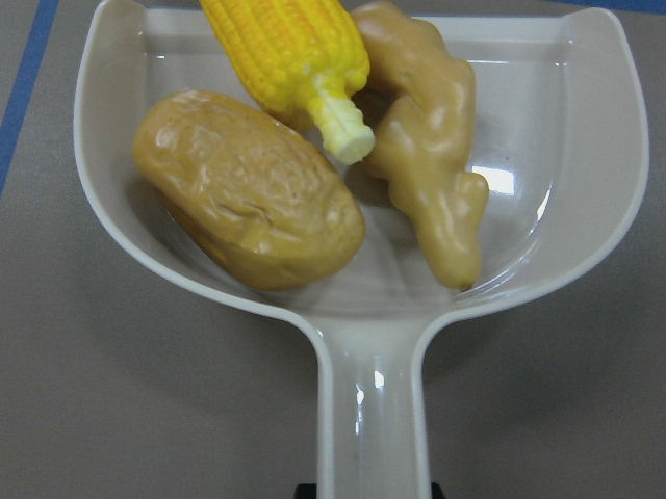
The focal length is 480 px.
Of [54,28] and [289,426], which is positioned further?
[54,28]

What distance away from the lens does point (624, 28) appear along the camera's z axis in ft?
0.817

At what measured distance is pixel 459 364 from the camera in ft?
0.685

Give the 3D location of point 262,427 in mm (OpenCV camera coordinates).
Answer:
(-29, 73, 202)

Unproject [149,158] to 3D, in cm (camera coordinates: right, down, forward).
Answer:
(-6.5, -3.3, 17.1)

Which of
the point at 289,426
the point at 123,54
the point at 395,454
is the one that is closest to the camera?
the point at 395,454

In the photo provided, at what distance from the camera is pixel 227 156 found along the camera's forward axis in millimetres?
168

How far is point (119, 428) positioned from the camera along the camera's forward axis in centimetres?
20.0

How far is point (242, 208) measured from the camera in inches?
6.54

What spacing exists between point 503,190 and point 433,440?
0.116 m

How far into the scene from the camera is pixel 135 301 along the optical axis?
213mm

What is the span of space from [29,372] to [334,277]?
0.136 metres

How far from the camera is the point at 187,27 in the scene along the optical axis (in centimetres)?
23.0

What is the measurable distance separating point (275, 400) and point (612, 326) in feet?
0.496

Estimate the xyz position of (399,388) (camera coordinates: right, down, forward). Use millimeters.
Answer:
(21, 44, 157)

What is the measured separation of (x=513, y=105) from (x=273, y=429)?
188 mm

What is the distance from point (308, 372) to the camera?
8.16 inches

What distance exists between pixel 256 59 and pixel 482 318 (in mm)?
141

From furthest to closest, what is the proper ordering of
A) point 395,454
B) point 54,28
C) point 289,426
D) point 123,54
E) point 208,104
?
point 54,28 → point 123,54 → point 289,426 → point 208,104 → point 395,454

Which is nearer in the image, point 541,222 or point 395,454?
point 395,454

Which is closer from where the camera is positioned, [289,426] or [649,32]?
[289,426]

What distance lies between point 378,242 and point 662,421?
0.468ft

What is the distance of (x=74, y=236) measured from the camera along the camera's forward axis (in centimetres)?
22.0
